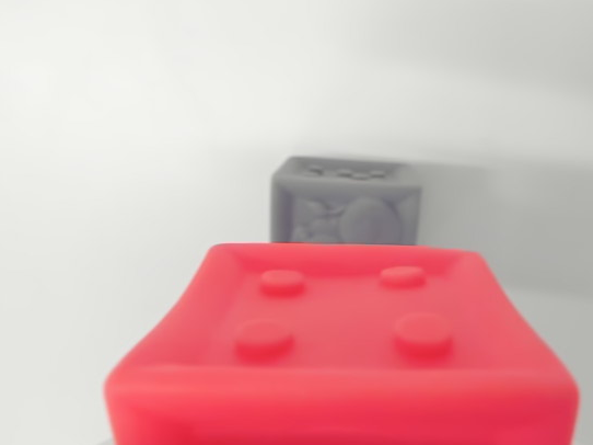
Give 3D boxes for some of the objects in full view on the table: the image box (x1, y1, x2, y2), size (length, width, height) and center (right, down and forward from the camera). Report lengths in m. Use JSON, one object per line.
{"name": "gray block", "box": [271, 157, 421, 244], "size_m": [0.052, 0.025, 0.053], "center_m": [0.021, -0.009, 0.219]}

